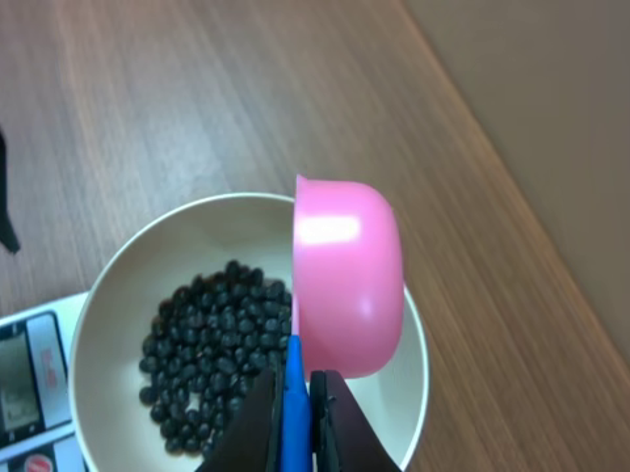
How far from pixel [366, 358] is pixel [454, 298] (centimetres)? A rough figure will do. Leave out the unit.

25

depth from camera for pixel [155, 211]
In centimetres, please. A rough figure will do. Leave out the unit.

32

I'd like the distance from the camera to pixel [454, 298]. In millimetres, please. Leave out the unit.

357

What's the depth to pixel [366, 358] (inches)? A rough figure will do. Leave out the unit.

5

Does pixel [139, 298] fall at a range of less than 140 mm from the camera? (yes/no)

no

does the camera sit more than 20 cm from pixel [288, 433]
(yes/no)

no

